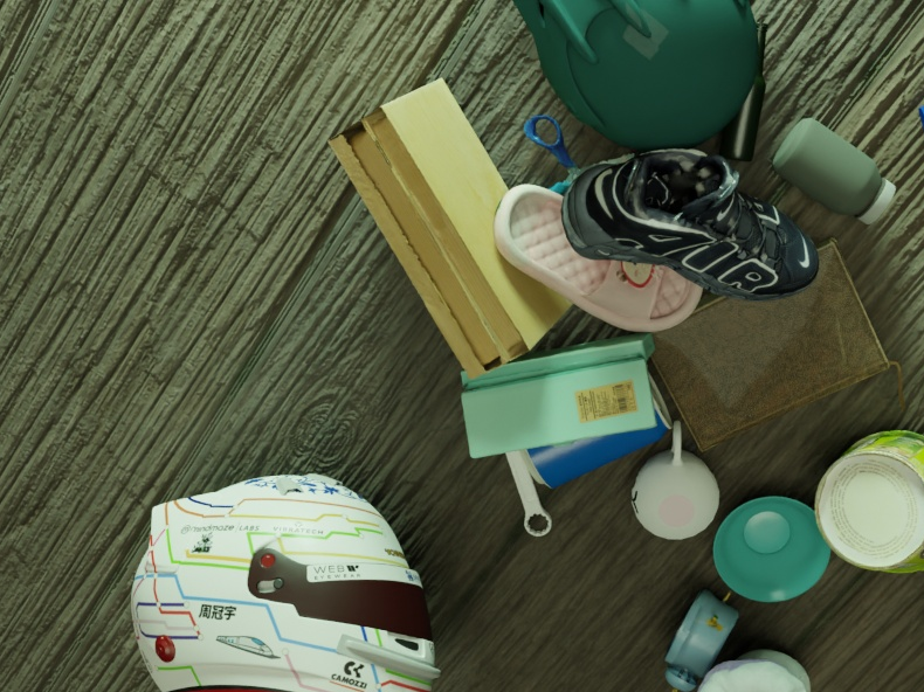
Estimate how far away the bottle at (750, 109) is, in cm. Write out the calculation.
Edge pixels: (760, 24), (734, 161)
Real span across the line of sight ≈ 13.0 cm
Apparent span = sqrt((760 - 734)^2 + (161 - 24)^2) = 139 px
Focal length ≈ 1070 px
Distance from the camera = focal length * real span / apparent span = 1070 * 13.0 / 139 = 100.1 cm
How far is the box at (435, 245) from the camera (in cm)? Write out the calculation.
Edge pixels: (382, 105), (528, 351)
Real span across the line of sight ≈ 26.7 cm
Apparent span = sqrt((528 - 382)^2 + (351 - 105)^2) = 286 px
Distance from the camera = focal length * real span / apparent span = 1070 * 26.7 / 286 = 99.9 cm
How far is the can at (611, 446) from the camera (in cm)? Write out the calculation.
Edge pixels: (534, 480), (662, 401)
Real span across the line of sight ≈ 15.2 cm
Apparent span = sqrt((662 - 534)^2 + (480 - 401)^2) = 150 px
Distance from the camera = focal length * real span / apparent span = 1070 * 15.2 / 150 = 108.4 cm
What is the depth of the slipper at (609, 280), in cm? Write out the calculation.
Edge pixels: (498, 205), (679, 324)
Real span across the line of sight ≈ 20.3 cm
Apparent span = sqrt((679 - 498)^2 + (324 - 205)^2) = 217 px
Distance from the camera = focal length * real span / apparent span = 1070 * 20.3 / 217 = 100.1 cm
